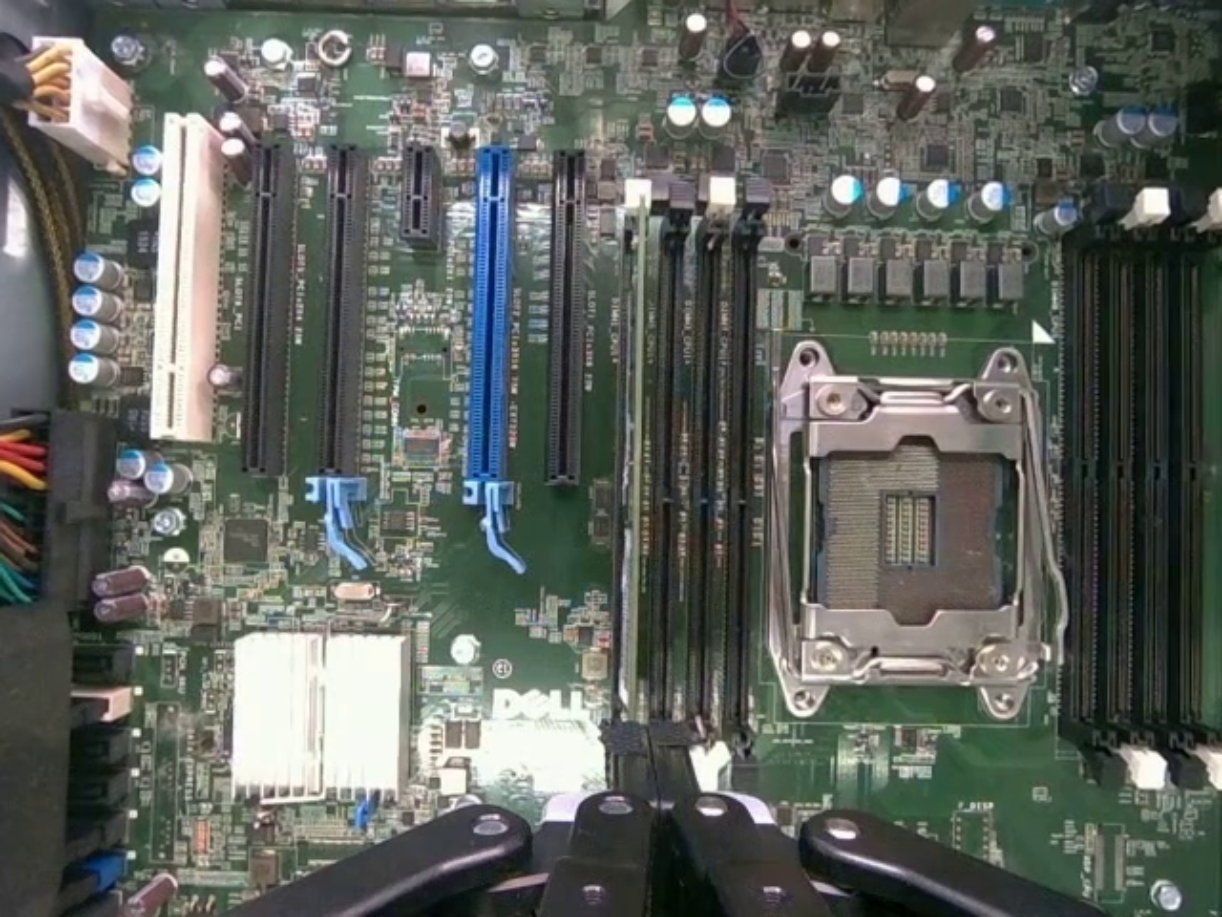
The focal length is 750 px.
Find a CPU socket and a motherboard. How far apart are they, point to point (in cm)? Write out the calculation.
CPU socket: at (909, 516), depth: about 20.6 cm
Motherboard: at (732, 371), depth: about 20.8 cm
Gap in the image plane: about 6.3 cm
Depth gap = 20.8 - 20.6 = 0.2 cm
Straight-line distance = sqrt(gap in the image plane^2 + depth gap^2) = sqrt(6.3^2 + 0.2^2) = 6.3 cm
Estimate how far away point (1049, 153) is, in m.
0.213
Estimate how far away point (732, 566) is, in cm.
20.6
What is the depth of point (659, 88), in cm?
21.2
